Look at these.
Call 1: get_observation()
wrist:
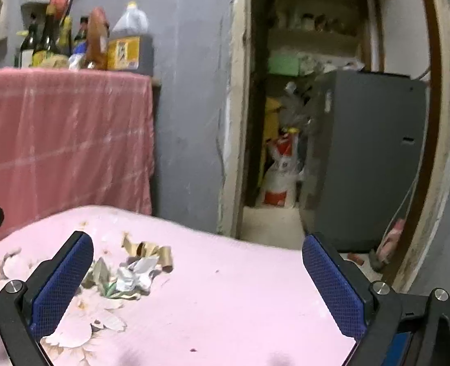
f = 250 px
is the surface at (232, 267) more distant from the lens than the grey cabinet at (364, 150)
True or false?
false
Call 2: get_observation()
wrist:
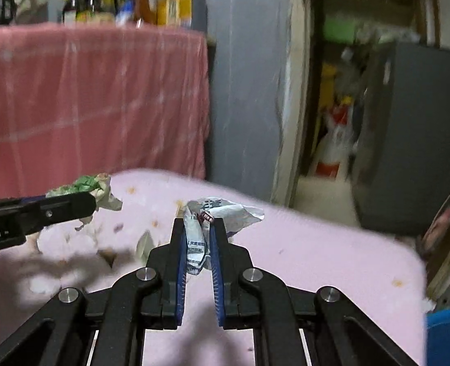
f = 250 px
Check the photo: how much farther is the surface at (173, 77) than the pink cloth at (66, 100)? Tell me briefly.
Approximately 0.201 m.
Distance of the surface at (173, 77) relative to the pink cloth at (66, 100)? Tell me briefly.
Best guess: 0.255 m.
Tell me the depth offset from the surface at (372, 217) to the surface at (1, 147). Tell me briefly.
-0.813 m, approximately.
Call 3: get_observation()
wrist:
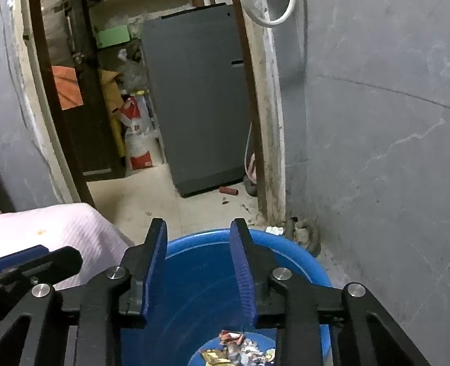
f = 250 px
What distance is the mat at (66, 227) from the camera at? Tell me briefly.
0.260 m or so.
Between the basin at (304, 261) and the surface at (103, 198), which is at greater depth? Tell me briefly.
The surface at (103, 198), I'd say.
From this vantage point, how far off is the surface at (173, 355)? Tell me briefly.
0.371 m or so.
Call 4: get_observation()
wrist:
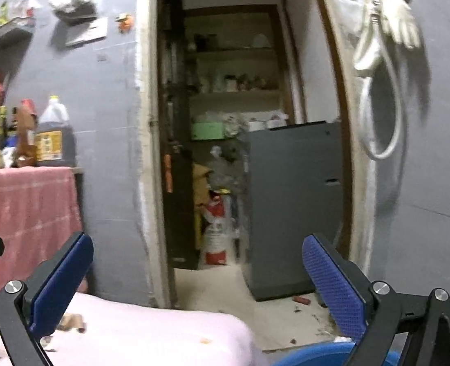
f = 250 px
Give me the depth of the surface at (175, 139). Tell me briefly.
1.576 m from the camera.
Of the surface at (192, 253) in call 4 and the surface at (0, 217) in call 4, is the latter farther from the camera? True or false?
false
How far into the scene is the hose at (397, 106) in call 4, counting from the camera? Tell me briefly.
Close to 0.606 m.
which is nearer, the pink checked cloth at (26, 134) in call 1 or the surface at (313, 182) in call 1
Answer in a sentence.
The pink checked cloth at (26, 134) in call 1 is the nearer one.
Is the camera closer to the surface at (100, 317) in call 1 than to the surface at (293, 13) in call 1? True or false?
true
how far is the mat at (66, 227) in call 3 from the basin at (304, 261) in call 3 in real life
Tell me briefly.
About 0.290 m, straight-line.
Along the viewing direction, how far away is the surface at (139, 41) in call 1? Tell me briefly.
About 0.589 m.
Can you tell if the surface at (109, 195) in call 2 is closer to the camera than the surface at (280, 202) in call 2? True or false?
true
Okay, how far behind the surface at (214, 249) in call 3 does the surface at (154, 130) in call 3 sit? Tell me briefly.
by 1.245 m
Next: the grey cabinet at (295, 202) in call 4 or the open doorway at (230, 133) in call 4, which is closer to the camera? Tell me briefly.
The grey cabinet, it seems.
